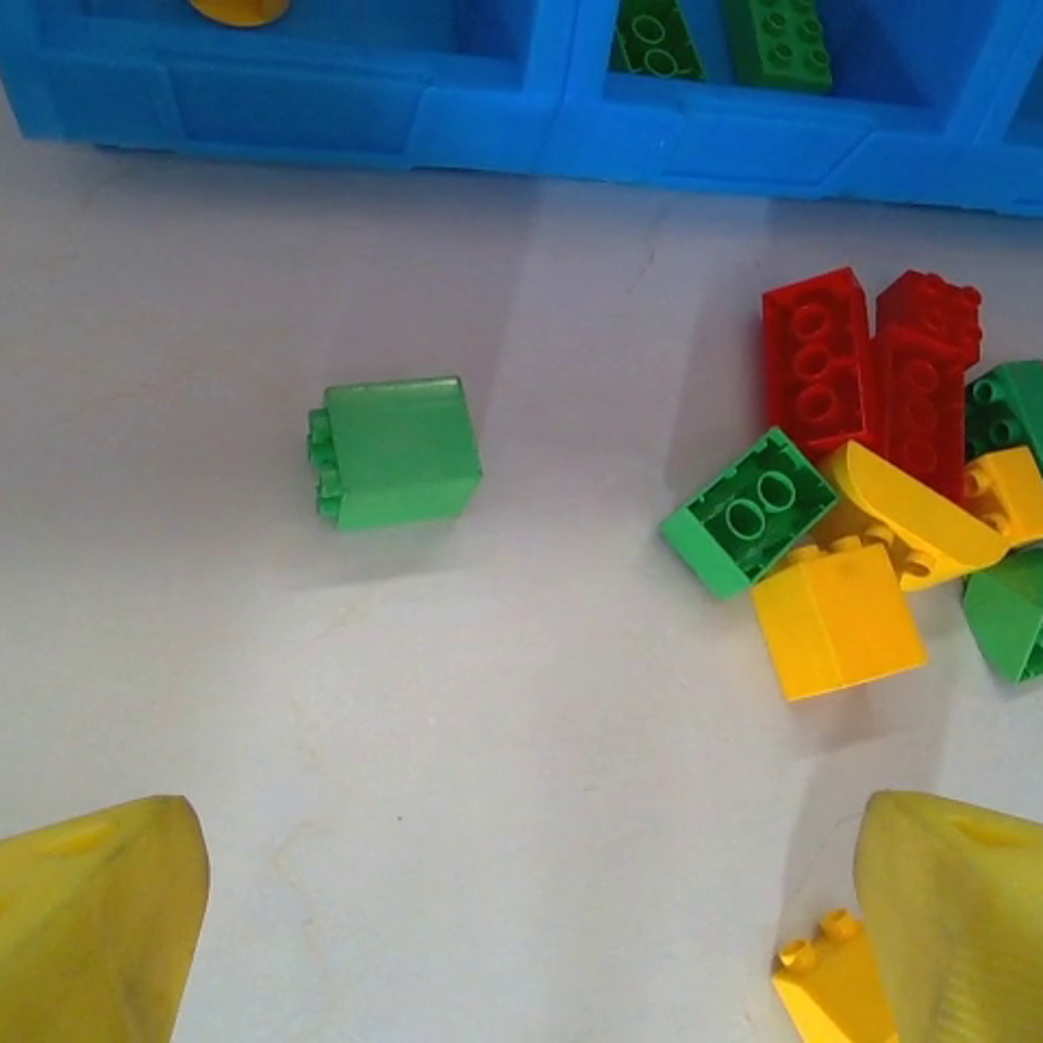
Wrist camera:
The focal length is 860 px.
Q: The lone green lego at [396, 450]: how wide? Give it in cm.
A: 4.5
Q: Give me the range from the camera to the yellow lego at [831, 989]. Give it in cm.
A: 22.8
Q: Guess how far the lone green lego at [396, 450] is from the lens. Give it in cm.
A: 23.1
